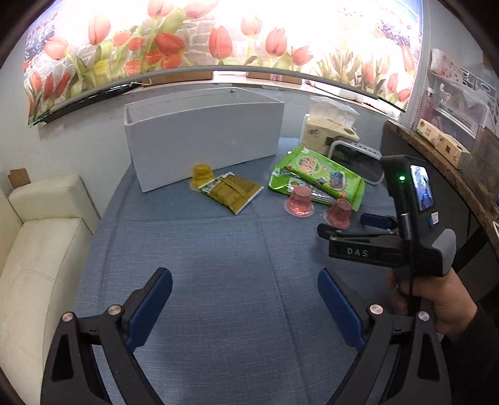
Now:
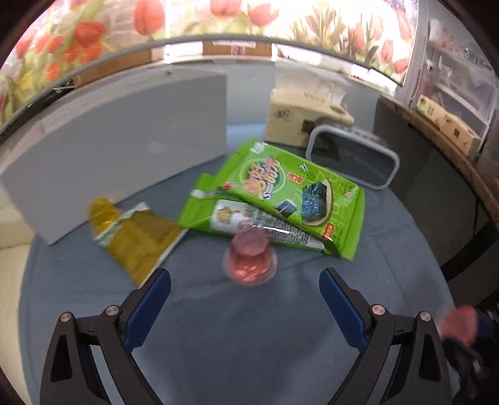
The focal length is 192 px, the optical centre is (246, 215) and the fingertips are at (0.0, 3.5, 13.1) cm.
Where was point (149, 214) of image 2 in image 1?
[237, 177]
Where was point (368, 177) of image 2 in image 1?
[368, 177]
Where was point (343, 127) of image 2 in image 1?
[351, 142]
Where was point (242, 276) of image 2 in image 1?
[295, 211]
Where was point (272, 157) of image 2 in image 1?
[313, 156]
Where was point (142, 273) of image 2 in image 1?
[236, 207]
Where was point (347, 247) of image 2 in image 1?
[354, 204]
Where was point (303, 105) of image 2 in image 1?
[327, 127]
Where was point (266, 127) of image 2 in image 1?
[301, 140]
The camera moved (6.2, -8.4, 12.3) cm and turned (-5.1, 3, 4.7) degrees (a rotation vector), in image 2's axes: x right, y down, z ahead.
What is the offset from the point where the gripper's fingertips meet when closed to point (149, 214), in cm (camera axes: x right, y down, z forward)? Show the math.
Same point in image 1: (237, 177)
Lens distortion: too large to triangulate
Depth by eye: about 17.2 cm
Right of the camera: about -9.6 cm
Down from the camera: about -0.1 cm
Offset = (right, down, depth) - fingertips = (-9.6, -0.1, 17.2) - (0.0, 3.5, 13.1) = (-9.6, -3.6, 4.1) cm
Between the fingers? no
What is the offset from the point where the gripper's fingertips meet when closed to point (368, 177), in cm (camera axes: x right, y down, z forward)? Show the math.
Same point in image 1: (368, 177)
Lens distortion: too large to triangulate
Depth by eye: about 23.8 cm
Right of the camera: about 17.9 cm
Down from the camera: about -5.5 cm
Offset = (right, down, depth) - fingertips = (17.9, -5.5, 23.8) - (0.0, 3.5, 13.1) = (17.9, -9.0, 10.7) cm
Between the fingers? no
